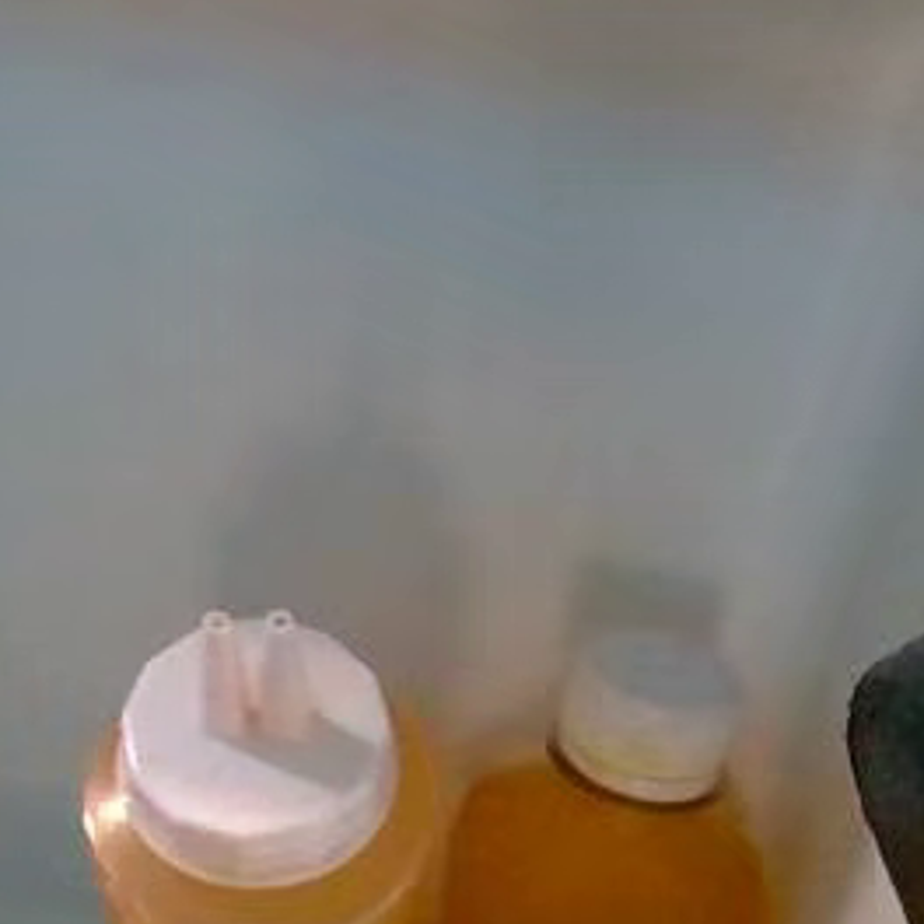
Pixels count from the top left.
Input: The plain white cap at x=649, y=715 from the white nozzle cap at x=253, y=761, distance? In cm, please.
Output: Estimated: 6.4 centimetres.
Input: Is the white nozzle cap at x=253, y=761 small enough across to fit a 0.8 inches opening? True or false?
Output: False
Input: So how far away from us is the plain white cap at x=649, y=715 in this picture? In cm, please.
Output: The camera is 22.0 centimetres from the plain white cap at x=649, y=715.
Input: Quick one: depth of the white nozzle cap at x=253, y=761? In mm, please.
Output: It's about 204 millimetres away.
